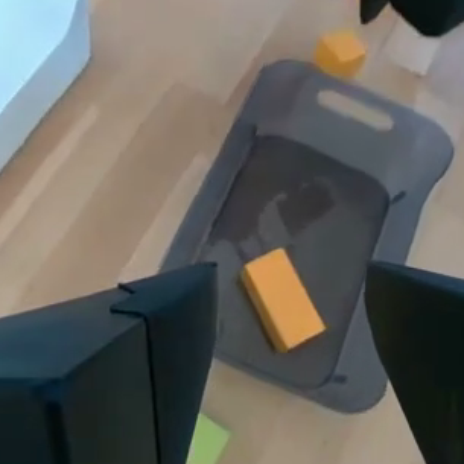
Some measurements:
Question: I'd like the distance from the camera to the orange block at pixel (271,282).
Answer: Roughly 12.8 inches

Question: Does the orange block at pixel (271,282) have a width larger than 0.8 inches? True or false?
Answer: True

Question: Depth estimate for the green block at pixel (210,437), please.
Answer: Roughly 11.9 inches

